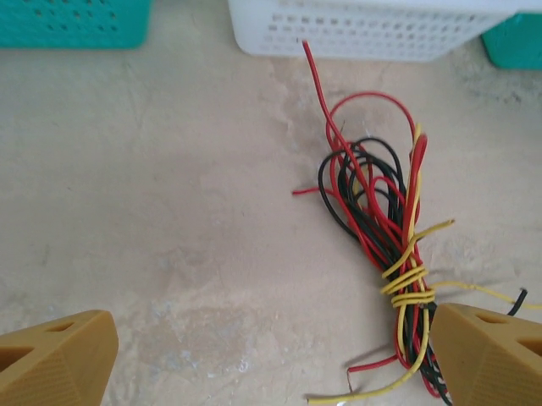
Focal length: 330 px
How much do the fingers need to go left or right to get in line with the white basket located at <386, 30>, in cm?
Just about 8.7 cm right.
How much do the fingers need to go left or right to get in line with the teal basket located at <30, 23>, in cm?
Just about 15.7 cm left.
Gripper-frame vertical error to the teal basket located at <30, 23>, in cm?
Move 8.3 cm up.
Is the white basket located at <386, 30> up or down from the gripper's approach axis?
It's up in the gripper's frame.
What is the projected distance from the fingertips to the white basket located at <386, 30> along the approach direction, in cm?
It's 20.8 cm.
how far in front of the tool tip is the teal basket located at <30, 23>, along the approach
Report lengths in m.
0.173 m along the approach axis.
